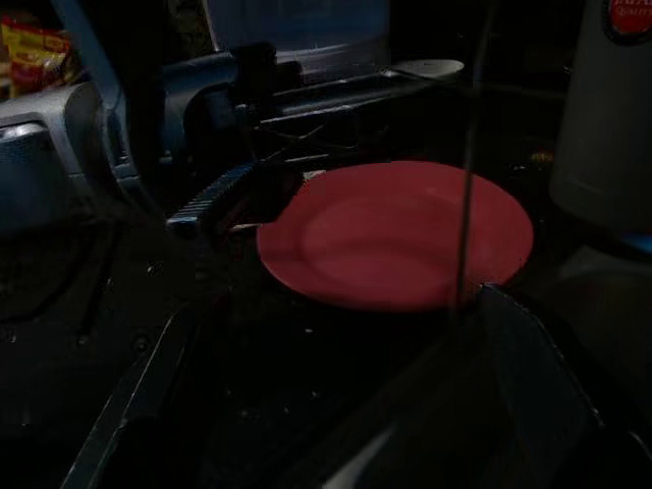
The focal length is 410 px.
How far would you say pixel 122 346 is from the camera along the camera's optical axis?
25.6cm

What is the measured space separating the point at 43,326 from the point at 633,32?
1.472 feet

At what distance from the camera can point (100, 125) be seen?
0.484 ft

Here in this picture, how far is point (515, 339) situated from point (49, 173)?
0.160m

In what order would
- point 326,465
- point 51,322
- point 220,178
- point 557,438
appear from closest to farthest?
point 557,438 → point 220,178 → point 326,465 → point 51,322

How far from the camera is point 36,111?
143 mm

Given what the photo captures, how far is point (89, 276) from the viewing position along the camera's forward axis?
332 mm

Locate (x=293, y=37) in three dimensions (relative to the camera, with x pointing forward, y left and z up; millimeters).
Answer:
(514, 39, 254)

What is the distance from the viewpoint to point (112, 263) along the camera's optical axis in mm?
344

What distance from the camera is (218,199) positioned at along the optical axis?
0.119 meters

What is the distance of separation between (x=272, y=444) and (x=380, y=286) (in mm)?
127

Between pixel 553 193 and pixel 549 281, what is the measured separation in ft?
0.408

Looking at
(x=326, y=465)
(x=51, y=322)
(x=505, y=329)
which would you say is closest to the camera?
(x=505, y=329)

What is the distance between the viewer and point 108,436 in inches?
2.44

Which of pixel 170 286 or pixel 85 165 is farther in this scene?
pixel 170 286

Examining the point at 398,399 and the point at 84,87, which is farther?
the point at 398,399

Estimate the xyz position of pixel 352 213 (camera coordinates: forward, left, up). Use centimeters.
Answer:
(36.9, -2.5, 2.3)

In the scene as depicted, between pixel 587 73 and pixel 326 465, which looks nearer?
pixel 326 465

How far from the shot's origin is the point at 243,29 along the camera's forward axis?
50.7 cm

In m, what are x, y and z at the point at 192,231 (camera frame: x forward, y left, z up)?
(0.114, 0.037, 0.002)

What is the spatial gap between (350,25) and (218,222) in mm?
473

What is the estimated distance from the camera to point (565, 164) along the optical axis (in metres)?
0.349

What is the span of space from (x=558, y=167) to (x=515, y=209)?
0.207ft
